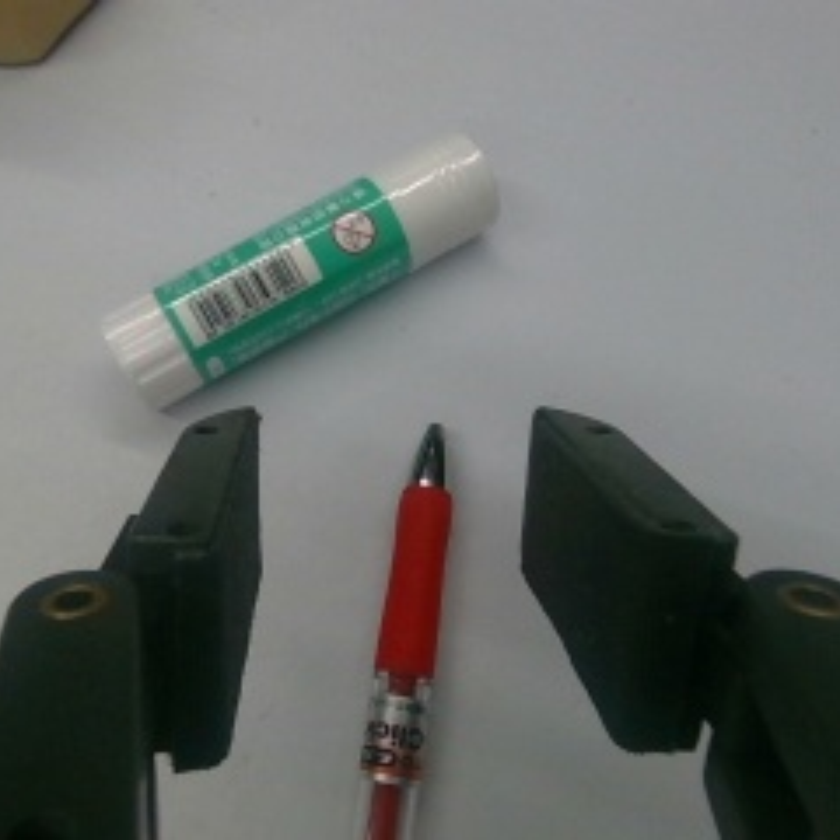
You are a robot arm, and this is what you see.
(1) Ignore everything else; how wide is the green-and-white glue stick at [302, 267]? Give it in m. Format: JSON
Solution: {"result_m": 0.025}
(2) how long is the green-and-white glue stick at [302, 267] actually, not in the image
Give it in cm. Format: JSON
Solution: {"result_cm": 9.6}
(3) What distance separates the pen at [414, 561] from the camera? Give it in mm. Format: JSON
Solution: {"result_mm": 154}
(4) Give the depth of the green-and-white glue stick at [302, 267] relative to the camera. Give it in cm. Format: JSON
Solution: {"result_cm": 17.0}
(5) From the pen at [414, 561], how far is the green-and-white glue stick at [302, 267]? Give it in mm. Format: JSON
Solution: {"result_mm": 69}
